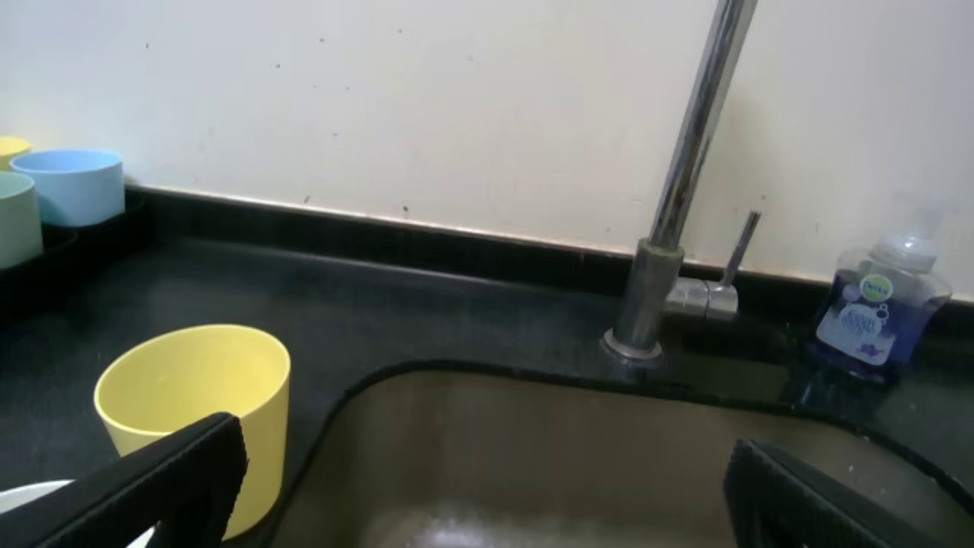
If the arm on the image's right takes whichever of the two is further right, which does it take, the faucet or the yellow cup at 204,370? The faucet.
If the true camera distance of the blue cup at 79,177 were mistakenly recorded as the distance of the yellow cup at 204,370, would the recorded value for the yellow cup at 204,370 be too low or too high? Too high.
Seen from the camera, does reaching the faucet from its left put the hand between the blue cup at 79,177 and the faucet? Yes.
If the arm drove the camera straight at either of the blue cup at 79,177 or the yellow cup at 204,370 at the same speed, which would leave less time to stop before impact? The yellow cup.
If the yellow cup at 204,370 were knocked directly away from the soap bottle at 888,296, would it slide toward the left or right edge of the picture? Left.
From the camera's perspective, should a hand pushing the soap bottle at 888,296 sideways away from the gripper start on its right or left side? Left.
